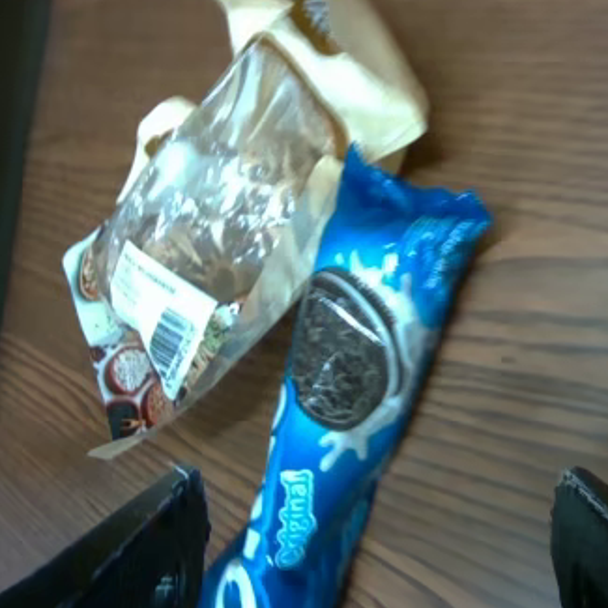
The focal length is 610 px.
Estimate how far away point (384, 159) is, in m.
0.213
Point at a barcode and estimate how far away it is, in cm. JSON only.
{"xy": [176, 332], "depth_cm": 21.2}
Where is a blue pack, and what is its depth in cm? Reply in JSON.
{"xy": [405, 231], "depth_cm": 18.1}
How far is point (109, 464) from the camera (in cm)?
29.8
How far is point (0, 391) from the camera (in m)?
0.362
